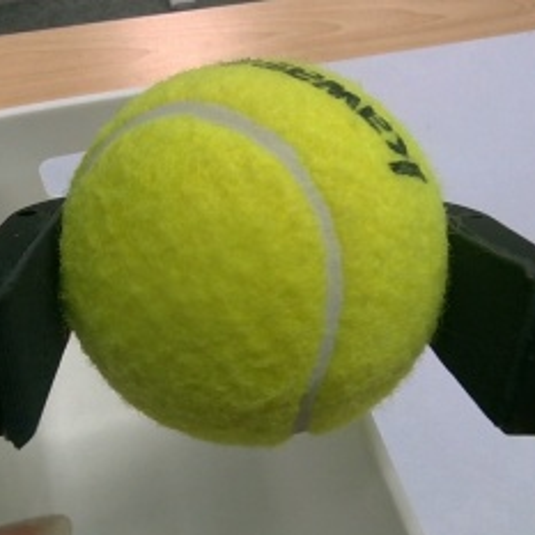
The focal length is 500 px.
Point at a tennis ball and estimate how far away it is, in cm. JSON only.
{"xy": [253, 246], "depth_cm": 7.2}
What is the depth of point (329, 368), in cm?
7.7
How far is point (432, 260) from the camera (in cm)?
8.2
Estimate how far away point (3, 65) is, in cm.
33.9
